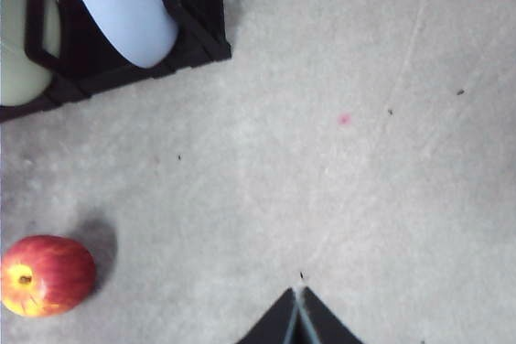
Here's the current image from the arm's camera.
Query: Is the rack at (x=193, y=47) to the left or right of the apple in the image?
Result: Right
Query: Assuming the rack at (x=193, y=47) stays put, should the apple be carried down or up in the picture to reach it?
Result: Up
